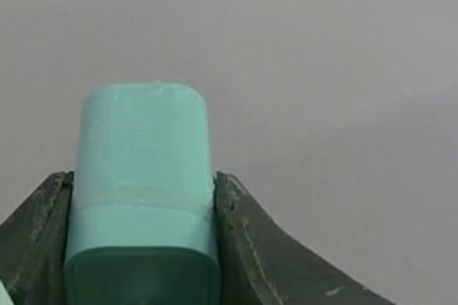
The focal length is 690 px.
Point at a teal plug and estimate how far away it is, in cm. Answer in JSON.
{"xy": [140, 228], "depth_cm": 11.9}
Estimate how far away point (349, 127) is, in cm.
73.3
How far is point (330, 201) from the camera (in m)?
0.776
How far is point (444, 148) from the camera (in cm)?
76.1
